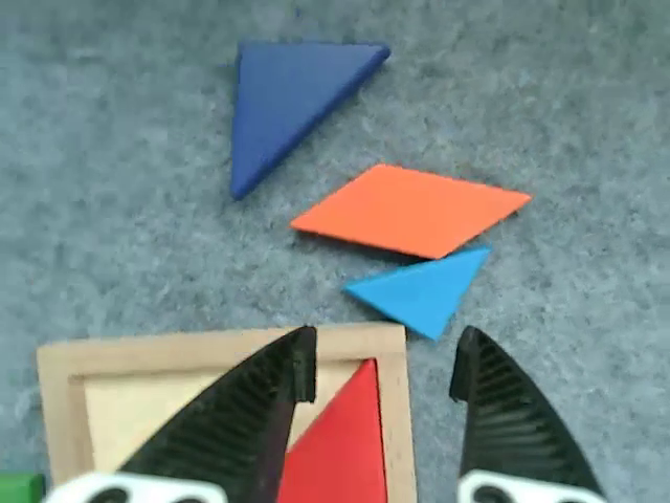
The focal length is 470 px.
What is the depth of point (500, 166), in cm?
15.7
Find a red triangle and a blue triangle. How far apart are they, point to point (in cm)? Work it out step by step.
Red triangle: at (333, 465), depth ~ 15.5 cm
Blue triangle: at (291, 84), depth ~ 14.9 cm
Gap across the image ~ 12.3 cm
Depth gap = 15.5 - 14.9 = 0.6 cm
Straight-line distance = sqrt(gap across the image**2 + depth gap**2) = sqrt(12.3**2 + 0.6**2) = 12.3 cm
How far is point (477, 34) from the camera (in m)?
0.156
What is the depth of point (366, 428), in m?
0.154
